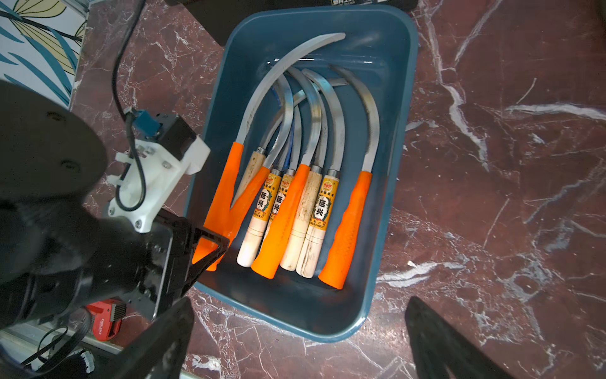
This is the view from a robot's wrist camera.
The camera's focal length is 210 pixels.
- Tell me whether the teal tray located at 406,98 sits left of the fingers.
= No
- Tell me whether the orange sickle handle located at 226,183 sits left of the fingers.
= Yes
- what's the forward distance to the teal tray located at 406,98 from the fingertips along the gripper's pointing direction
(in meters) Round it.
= 0.18
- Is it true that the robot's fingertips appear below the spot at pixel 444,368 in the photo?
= No
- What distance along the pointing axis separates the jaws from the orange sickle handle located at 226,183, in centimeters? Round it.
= 19
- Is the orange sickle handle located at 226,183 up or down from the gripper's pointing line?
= down
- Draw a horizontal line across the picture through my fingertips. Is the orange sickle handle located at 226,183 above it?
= Yes
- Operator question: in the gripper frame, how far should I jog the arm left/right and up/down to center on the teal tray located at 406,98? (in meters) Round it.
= 0.11 to the right, then 0.07 up
